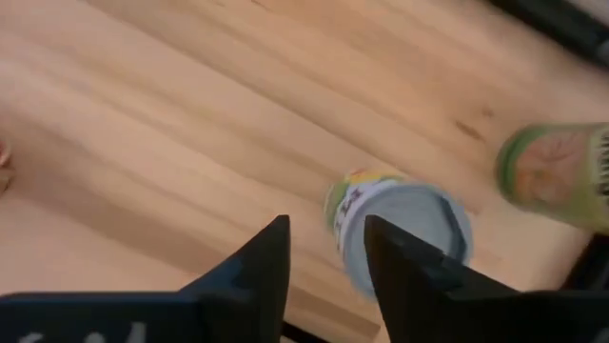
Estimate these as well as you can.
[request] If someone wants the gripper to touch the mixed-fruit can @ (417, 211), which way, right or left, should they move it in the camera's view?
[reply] right
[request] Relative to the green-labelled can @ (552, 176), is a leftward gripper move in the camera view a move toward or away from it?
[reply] away from
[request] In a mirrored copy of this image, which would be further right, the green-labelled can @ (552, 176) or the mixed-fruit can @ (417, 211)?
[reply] the mixed-fruit can
